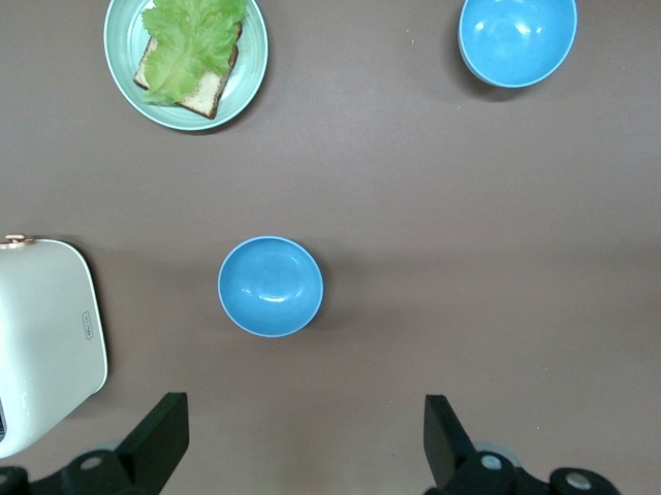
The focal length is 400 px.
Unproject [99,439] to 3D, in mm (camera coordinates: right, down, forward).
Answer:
(-364, 293, 617)

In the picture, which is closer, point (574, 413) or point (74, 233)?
point (74, 233)

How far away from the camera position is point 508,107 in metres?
0.516

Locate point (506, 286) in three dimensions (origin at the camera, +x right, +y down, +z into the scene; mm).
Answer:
(245, 48, 565)

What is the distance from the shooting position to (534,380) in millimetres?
595

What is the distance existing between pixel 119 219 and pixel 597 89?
2.153ft

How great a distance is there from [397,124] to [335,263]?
0.203 meters

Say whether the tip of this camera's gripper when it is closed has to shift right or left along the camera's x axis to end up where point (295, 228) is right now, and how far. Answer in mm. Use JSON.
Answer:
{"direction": "left", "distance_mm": 41}

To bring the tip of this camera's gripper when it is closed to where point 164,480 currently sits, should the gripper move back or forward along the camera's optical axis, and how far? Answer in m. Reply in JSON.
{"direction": "back", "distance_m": 0.033}

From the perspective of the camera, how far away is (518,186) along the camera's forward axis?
0.537 metres

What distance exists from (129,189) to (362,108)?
32.9 centimetres

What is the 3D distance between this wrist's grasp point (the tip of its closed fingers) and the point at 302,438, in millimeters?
507

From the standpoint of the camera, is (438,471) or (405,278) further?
(405,278)

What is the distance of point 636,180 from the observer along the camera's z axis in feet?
1.753

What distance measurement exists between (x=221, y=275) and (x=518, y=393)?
469 mm

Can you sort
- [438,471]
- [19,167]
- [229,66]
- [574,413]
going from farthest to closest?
1. [574,413]
2. [19,167]
3. [229,66]
4. [438,471]

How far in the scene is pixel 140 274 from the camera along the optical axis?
562 mm

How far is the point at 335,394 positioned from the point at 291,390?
0.065 m

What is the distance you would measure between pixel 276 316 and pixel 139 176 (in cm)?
26.3

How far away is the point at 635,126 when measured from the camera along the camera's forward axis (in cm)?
52.0

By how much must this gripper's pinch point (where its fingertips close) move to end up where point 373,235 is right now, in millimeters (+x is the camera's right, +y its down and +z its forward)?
(65, -85, 387)

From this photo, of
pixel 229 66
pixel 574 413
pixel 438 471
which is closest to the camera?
pixel 438 471

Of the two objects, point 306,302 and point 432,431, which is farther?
point 306,302

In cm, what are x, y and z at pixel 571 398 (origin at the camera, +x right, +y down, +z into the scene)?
(36.0, 22.2, 60.1)

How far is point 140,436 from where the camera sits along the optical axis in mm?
117

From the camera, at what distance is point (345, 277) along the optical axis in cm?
56.3

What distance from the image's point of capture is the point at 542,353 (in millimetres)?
586
